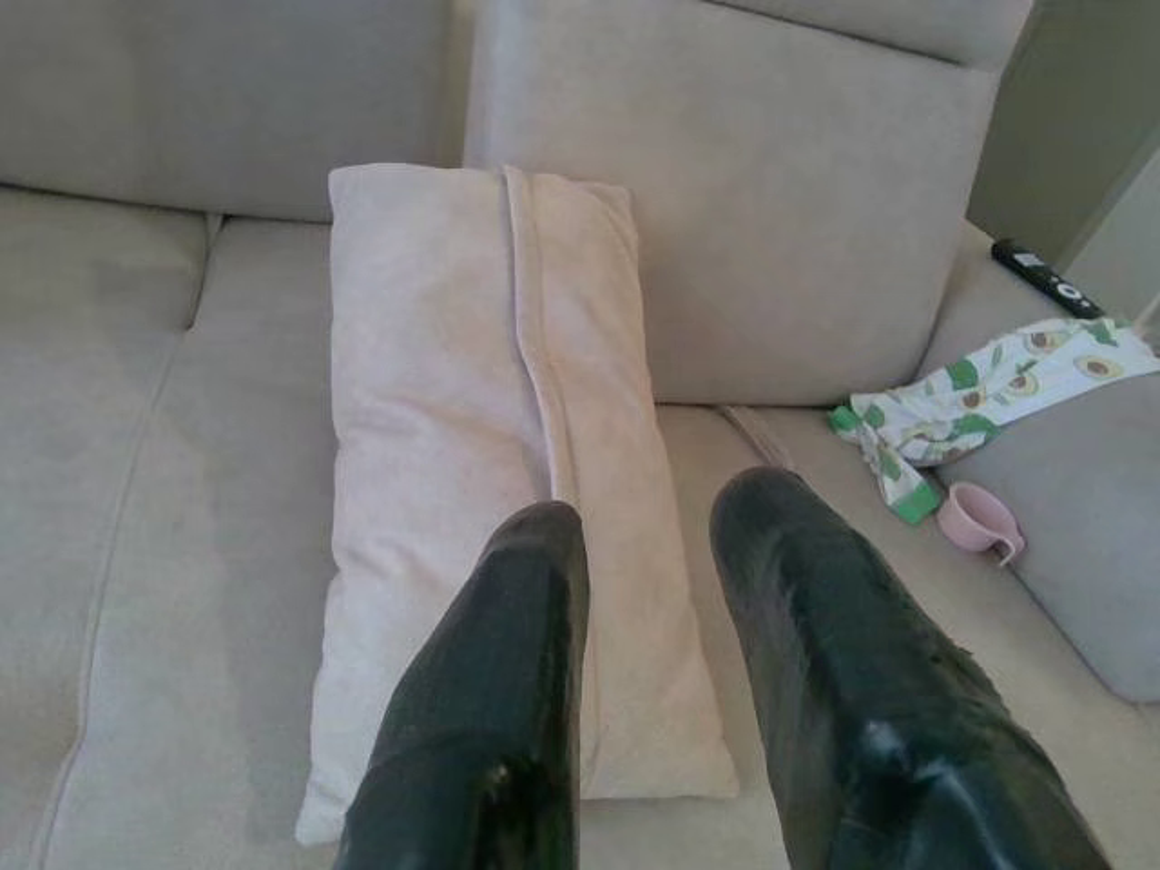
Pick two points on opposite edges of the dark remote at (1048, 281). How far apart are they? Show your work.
Actual size ≈ 16.4 cm
Edges: (995, 242), (1099, 318)
Size in pixels = √((1099 - 995)² + (318 - 242)²) = 129 px
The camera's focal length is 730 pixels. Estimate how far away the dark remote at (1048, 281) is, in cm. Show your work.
Distance from the camera = focal length × actual size / size in pixels = 730 × 16.4 / 129 = 92.8 cm
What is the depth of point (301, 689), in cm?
48.9
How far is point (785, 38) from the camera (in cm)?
70.8
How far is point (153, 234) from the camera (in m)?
0.879
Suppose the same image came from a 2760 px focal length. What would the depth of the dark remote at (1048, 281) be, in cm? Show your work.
Distance from the camera = focal length × actual size / size in pixels = 2760 × 16.4 / 129 = 350.9 cm
